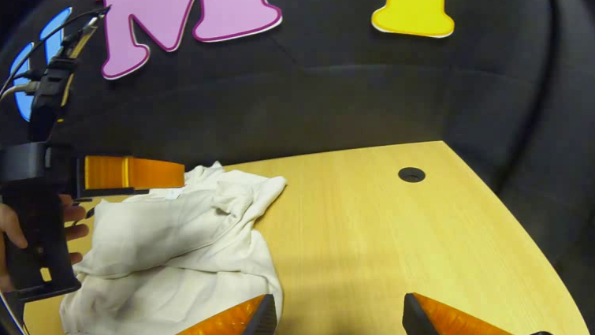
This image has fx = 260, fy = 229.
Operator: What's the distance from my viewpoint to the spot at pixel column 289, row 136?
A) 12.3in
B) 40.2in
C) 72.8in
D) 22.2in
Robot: D)
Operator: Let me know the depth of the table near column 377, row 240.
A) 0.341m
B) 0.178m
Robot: A)
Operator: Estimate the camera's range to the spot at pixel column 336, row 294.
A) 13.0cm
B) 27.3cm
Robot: B)
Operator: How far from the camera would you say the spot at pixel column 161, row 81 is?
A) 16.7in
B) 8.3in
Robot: A)
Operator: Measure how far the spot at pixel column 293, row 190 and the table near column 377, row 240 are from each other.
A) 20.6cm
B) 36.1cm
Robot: A)
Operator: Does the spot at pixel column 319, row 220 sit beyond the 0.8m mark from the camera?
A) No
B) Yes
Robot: A)
